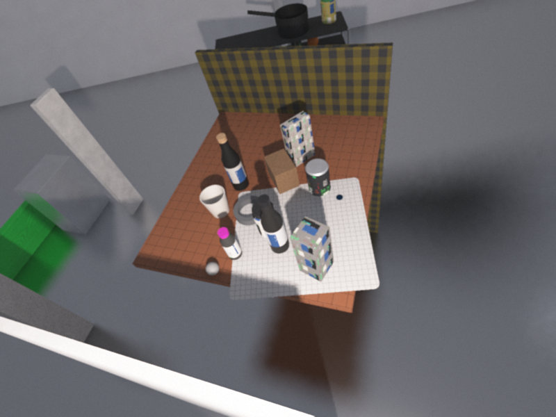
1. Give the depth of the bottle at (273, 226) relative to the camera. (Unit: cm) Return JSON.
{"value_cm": 91.3}
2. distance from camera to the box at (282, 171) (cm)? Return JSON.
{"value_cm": 110.4}
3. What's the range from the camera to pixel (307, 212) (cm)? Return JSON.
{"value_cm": 109.8}
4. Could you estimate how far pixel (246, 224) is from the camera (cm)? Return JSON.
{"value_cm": 110.7}
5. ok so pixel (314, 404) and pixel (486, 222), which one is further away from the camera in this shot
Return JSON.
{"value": "pixel (486, 222)"}
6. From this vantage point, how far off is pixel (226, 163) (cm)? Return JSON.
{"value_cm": 110.6}
